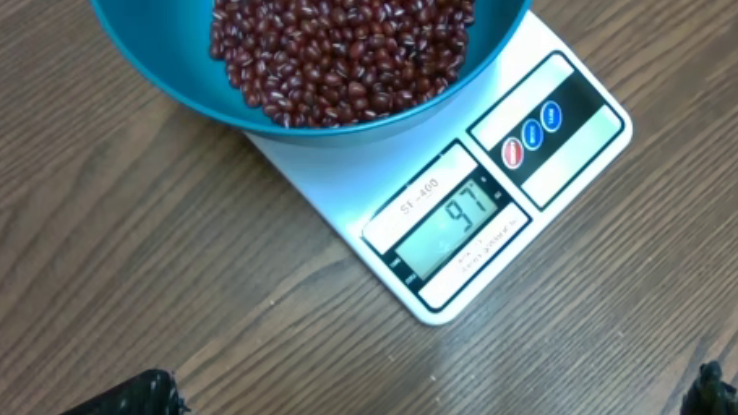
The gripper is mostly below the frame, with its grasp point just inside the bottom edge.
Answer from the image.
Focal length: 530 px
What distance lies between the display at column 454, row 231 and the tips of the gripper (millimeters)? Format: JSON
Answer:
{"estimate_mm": 164}
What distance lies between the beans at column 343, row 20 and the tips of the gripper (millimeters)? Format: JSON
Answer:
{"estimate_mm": 191}
